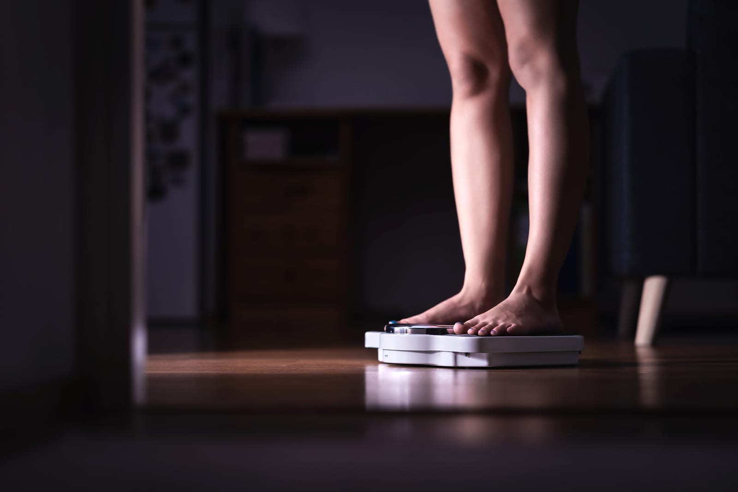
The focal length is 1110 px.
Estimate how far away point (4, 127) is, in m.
1.29
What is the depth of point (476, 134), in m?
1.81
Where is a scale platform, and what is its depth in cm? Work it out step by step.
Location: (474, 349)
Endpoints: (364, 344), (579, 352)
Size in pixels = √((579 - 364)² + (352 - 344)²) = 215 px
True size ≈ 32.0 cm
Depth = focal length · true size / size in pixels = 1110 · 32.0 / 215 = 165.2 cm
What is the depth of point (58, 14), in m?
1.33
